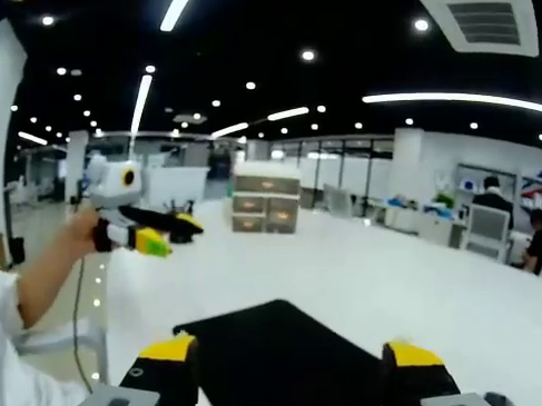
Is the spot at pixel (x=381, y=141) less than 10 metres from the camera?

Yep.

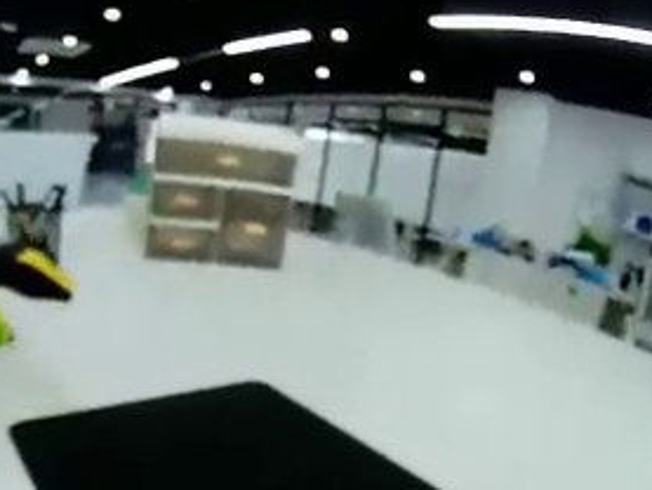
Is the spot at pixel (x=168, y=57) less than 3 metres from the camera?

Nope.

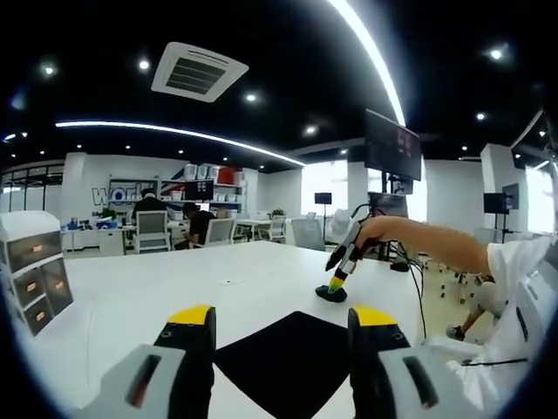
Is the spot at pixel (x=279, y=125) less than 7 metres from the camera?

Yep.

